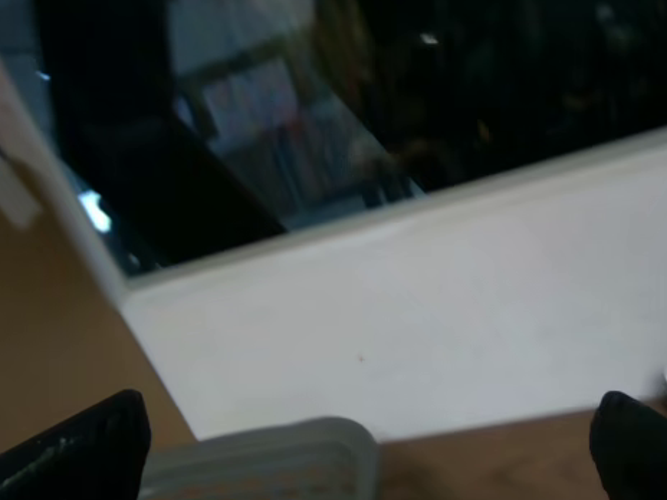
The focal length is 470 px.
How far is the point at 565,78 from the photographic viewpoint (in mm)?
556

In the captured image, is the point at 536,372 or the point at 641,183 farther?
the point at 536,372

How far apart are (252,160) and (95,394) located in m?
0.391

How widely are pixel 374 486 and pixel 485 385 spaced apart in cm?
39.2

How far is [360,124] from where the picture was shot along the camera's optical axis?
0.619 metres

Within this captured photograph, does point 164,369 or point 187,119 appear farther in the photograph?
point 164,369

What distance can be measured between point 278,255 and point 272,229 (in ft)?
0.149

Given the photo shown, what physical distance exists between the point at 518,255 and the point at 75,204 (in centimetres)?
64.3

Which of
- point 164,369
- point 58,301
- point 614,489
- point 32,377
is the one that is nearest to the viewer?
point 614,489

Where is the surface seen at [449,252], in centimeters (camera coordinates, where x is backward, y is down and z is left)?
(-62.6, 0.3, -15.8)

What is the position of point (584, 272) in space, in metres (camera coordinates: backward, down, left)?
(-0.601, 0.030, -0.336)

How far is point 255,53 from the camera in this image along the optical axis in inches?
23.95

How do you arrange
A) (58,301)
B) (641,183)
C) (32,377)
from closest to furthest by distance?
(641,183) < (32,377) < (58,301)

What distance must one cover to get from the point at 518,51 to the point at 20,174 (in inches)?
26.21

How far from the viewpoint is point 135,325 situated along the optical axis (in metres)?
0.766

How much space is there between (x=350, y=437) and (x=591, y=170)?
427 millimetres

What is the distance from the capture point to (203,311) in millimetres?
734

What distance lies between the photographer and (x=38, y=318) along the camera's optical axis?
0.618m

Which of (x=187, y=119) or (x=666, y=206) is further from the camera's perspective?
(x=187, y=119)

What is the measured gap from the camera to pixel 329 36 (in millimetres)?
584

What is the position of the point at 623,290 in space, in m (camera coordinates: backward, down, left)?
(-0.602, 0.055, -0.392)

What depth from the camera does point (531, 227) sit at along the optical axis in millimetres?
593

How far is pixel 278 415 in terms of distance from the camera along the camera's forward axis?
79.2cm
